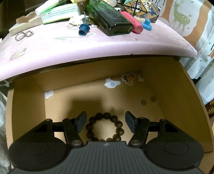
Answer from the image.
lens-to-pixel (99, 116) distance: 24.9 centimetres
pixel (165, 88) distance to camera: 24.9 centimetres
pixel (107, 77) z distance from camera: 31.4 centimetres
